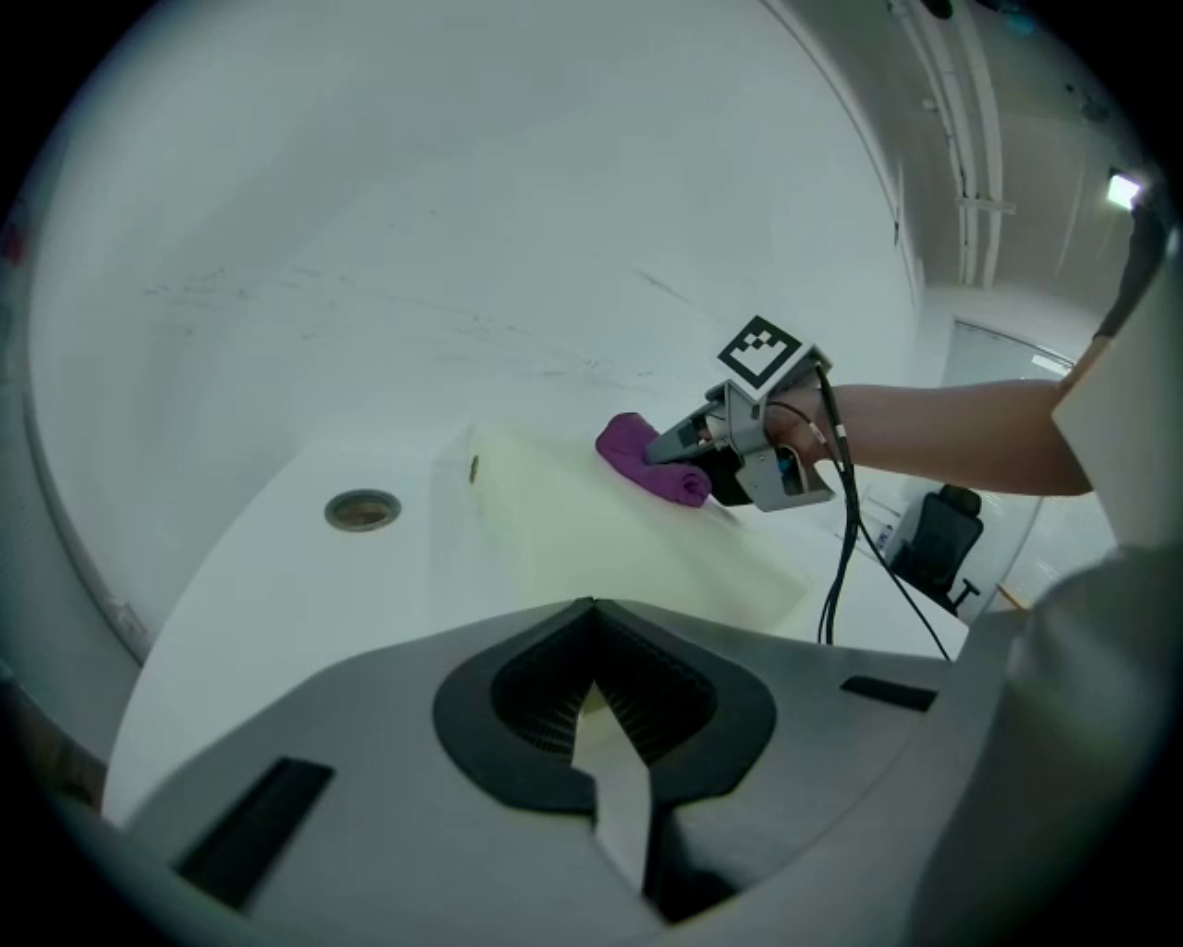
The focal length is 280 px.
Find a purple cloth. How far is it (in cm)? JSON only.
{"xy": [621, 444], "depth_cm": 32.5}
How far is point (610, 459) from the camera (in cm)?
32.7
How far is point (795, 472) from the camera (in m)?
0.20
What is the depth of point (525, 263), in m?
0.28
